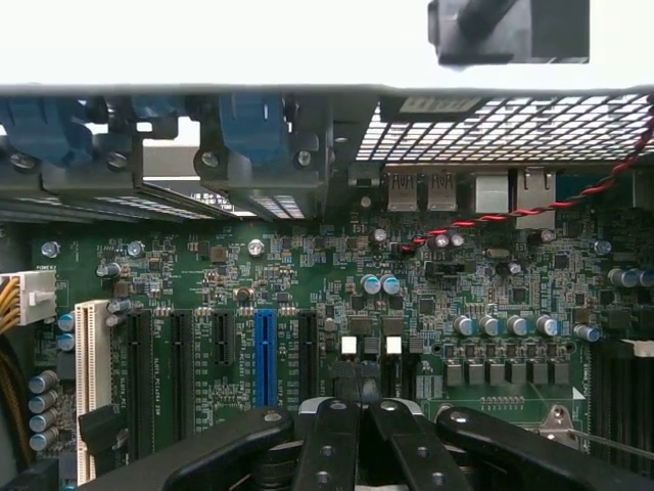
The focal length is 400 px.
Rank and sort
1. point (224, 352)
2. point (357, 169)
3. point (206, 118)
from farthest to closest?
point (224, 352) > point (357, 169) > point (206, 118)

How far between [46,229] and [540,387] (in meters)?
0.26

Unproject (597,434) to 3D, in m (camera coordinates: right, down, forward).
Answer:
(0.135, 0.091, 0.198)

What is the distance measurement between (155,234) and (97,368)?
0.07 metres

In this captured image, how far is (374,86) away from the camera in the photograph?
48 millimetres

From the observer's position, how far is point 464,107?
0.206 ft

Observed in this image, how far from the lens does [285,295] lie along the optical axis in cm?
19.6

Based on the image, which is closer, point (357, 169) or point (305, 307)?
point (357, 169)

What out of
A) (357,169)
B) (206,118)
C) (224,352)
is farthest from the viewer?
(224,352)

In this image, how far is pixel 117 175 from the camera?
8.8cm

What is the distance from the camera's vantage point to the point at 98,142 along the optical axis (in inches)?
3.39

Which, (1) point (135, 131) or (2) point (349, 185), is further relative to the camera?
(2) point (349, 185)

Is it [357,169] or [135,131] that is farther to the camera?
[357,169]

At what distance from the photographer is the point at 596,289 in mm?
198

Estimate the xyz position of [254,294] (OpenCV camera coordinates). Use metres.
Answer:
(-0.035, 0.021, 0.197)

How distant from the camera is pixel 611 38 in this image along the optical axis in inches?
1.87

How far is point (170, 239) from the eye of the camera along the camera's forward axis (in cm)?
19.6

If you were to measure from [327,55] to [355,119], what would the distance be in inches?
2.37

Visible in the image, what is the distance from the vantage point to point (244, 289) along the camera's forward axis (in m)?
0.20

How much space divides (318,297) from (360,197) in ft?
0.17

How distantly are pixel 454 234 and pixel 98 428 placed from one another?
183 millimetres

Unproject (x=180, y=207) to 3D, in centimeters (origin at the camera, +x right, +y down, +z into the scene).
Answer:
(-4.8, -1.4, 13.4)

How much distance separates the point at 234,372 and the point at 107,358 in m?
0.06
